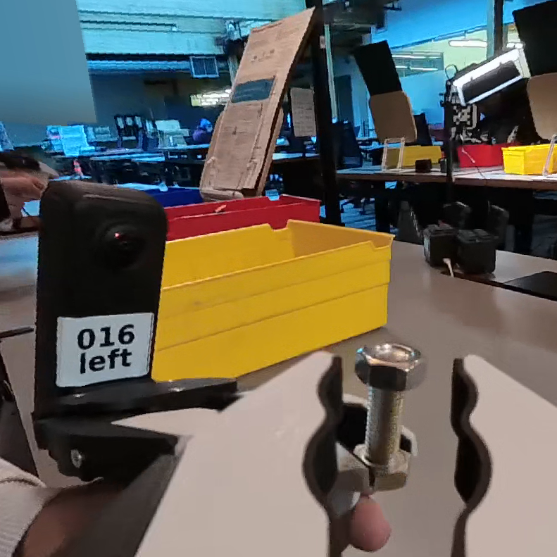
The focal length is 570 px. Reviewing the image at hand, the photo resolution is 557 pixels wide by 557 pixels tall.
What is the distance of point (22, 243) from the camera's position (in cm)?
154.6

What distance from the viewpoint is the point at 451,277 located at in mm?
835

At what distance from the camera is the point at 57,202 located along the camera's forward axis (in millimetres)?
241

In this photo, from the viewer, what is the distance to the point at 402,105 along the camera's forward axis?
296.6cm

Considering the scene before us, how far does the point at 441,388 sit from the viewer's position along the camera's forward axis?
47.2 cm

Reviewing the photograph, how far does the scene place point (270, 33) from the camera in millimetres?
1588

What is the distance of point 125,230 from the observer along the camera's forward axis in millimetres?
253

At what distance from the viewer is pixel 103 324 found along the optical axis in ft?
0.84

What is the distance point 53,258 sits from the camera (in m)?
0.24
